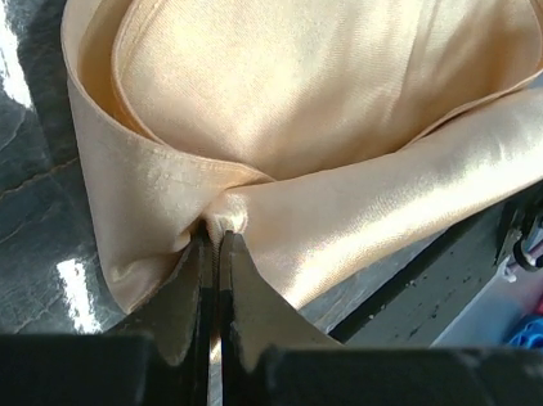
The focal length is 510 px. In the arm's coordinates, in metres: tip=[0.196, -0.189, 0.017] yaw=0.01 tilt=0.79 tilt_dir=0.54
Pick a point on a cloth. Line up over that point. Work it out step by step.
Cloth: at (306, 50)
Spot straight below the gripper: (191, 226)
Error right in the image ≈ 0.048 m
Error up in the image ≈ 0.047 m
Image right, in the arm's axes = (cos(yaw), sin(yaw)) = (cos(0.01), sin(0.01)) = (1.000, 0.010)
Image up, in the arm's axes = (-sin(yaw), cos(yaw)) = (-0.010, 1.000)
Move = error right × image right + error up × image up = 0.048 × (1.000, 0.010) + 0.047 × (-0.010, 1.000) = (0.048, 0.047) m
Target = tip + move = (0.196, -0.189) + (0.048, 0.047) = (0.244, -0.142) m
Distance to move = √(0.048² + 0.047²) = 0.067 m
Already lined up (within 0.02 m)? 0.067 ≥ 0.02, so no
